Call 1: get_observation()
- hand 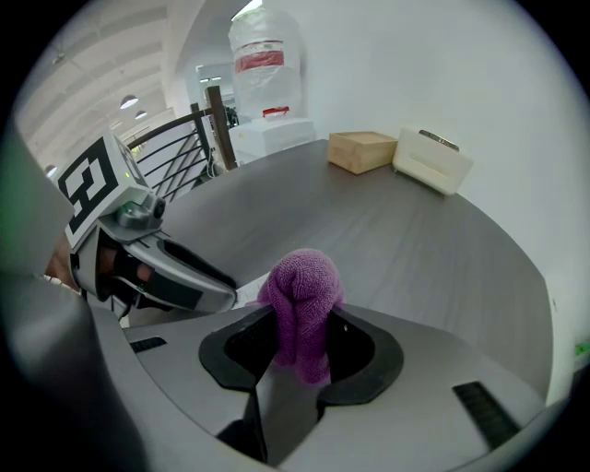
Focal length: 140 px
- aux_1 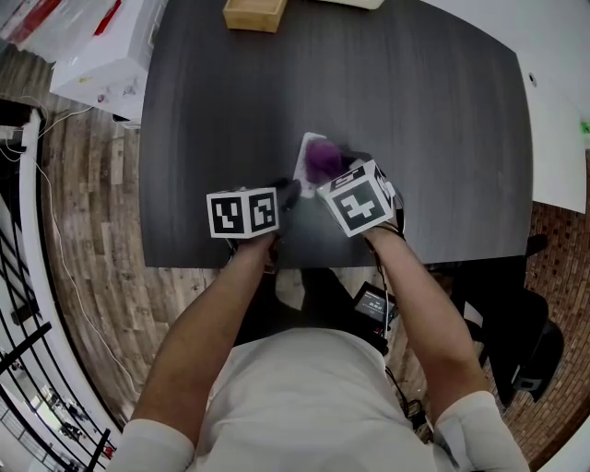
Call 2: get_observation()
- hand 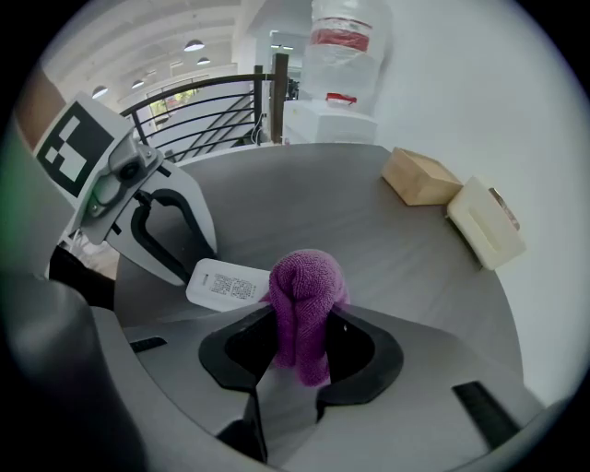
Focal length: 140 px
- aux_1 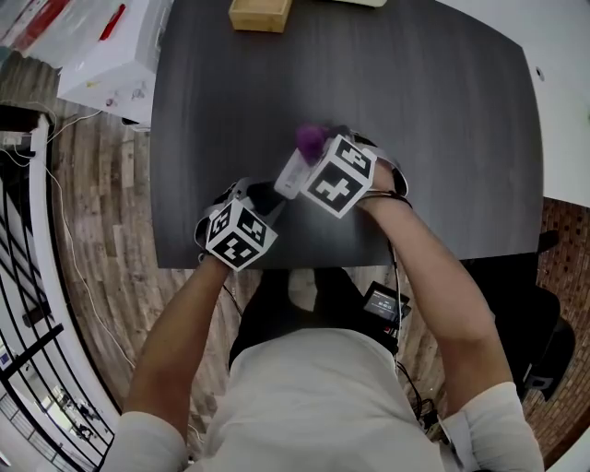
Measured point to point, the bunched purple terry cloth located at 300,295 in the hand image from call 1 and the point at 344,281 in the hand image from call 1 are 9.4 centimetres apart.
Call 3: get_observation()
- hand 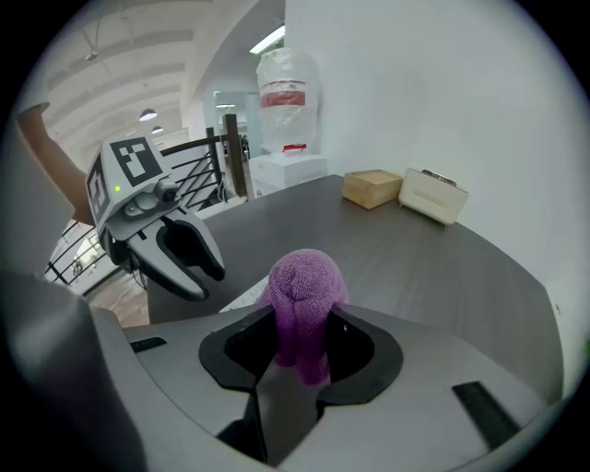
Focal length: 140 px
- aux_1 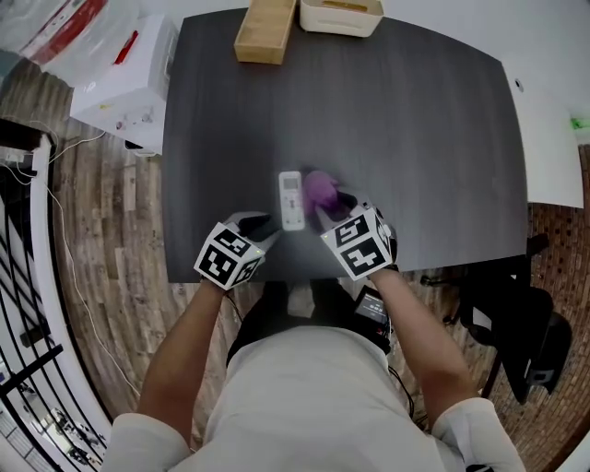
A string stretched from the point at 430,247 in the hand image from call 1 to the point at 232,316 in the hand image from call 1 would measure 28.7 centimetres.
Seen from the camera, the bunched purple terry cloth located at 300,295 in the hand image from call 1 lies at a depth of 8.6 centimetres.
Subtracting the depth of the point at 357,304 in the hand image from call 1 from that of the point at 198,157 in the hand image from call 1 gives 193.0 centimetres.
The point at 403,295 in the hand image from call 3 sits 17.8 centimetres from the camera.
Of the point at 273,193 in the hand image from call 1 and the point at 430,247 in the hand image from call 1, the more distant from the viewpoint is the point at 273,193 in the hand image from call 1.
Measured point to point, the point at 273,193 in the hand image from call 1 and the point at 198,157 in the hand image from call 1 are 290.3 centimetres apart.
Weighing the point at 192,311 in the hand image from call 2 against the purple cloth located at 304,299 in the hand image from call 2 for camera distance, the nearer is the purple cloth located at 304,299 in the hand image from call 2.
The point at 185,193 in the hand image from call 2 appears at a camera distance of 11.1 centimetres.
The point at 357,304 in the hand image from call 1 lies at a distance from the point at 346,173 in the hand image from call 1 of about 32.2 centimetres.
